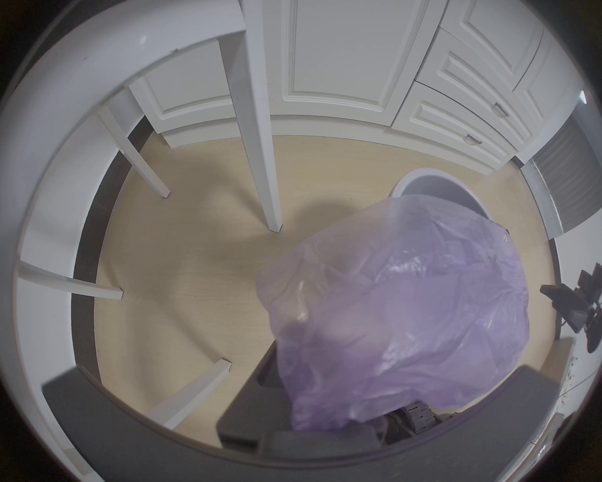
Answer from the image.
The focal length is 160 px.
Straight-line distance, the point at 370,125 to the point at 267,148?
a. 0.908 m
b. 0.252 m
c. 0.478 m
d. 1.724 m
c
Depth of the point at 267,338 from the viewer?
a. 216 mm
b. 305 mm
b
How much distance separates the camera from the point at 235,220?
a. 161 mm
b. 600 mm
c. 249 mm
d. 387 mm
d
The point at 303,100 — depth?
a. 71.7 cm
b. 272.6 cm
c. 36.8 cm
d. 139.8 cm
c
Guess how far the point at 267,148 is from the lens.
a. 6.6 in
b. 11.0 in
a
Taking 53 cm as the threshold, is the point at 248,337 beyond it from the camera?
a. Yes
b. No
b
